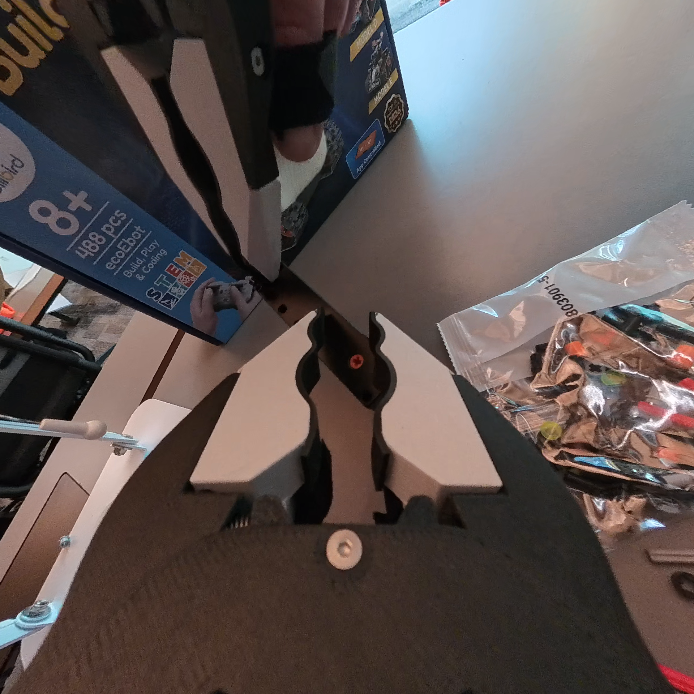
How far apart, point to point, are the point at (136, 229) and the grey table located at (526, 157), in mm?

285

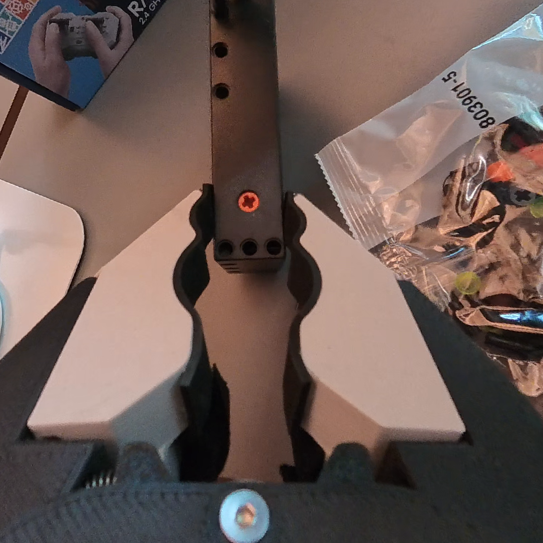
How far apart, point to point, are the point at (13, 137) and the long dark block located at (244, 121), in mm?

287

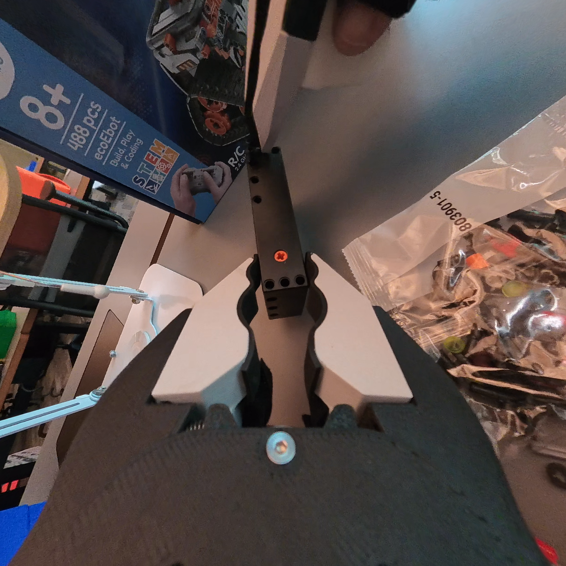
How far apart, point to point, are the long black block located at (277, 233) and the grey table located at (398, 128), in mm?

124

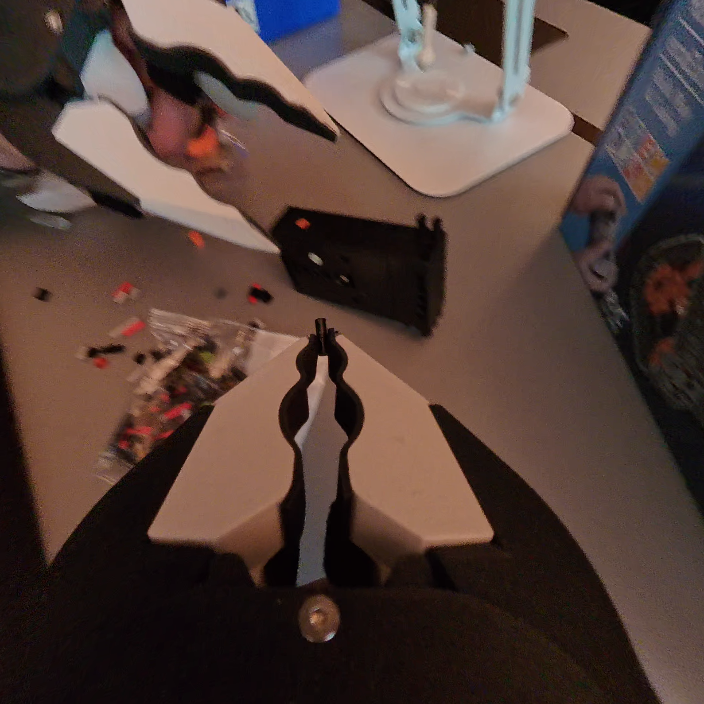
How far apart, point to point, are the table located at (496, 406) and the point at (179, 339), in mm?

212

